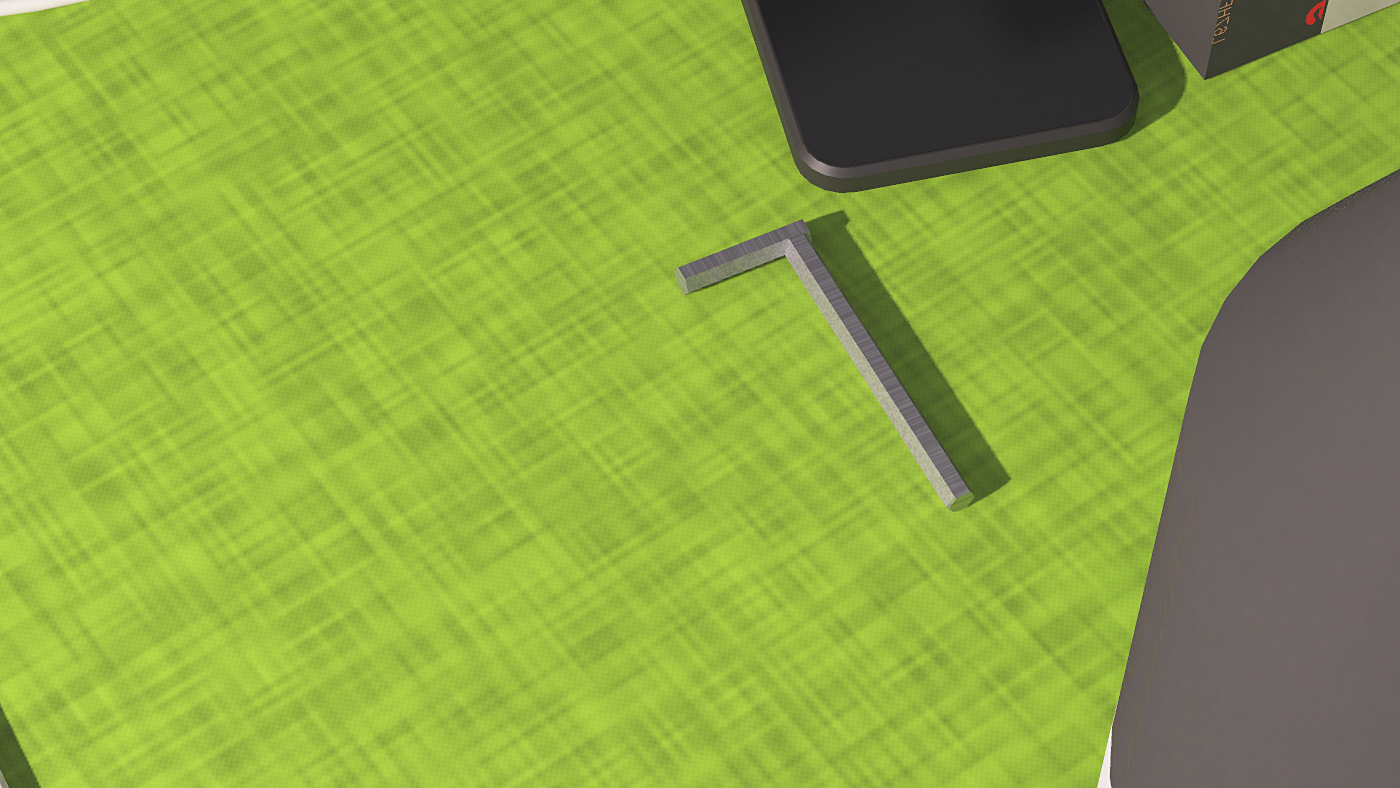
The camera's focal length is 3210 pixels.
Operator: How far does the hex key at 849,336 lie from the point of view of this shot in cm?
Robot: 65.3 cm
Operator: Would you say point 1193,468 sits under 20 cm away from the camera?
Robot: No
Operator: If you measured from the camera, would point 1386,439 or point 708,233 be closer?
Robot: Point 1386,439
Operator: How far away does point 1388,390 sit from the point where this was shot in cm?
Robot: 33.4 cm
Operator: what is distance between point 848,301 and the hex key at 849,336
Measure in cm.
Robot: 1.0 cm
